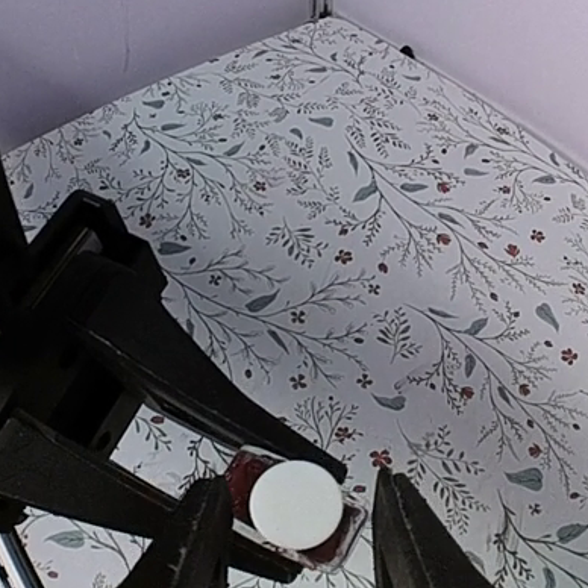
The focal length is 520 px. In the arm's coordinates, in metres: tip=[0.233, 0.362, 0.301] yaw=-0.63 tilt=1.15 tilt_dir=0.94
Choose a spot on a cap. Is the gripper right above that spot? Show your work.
Cap: pixel (297, 503)
Spot straight below the gripper: (298, 497)
Error right in the picture ≈ 0.001 m
Error up in the picture ≈ -0.005 m
Picture right, in the arm's axes = (cos(yaw), sin(yaw)) = (cos(-0.63), sin(-0.63)) = (0.808, -0.589)
Picture up, in the arm's axes = (-sin(yaw), cos(yaw)) = (0.589, 0.808)
Move = error right × picture right + error up × picture up = 0.001 × (0.808, -0.589) + (-0.005) × (0.589, 0.808) = (-0.002, -0.005) m
Target = tip + move = (0.233, 0.362) + (-0.002, -0.005) = (0.231, 0.357) m
Distance to move = √((-0.002)² + (-0.005)²) = 0.005 m
Lined up (within 0.02 m)? 0.005 < 0.02, so yes
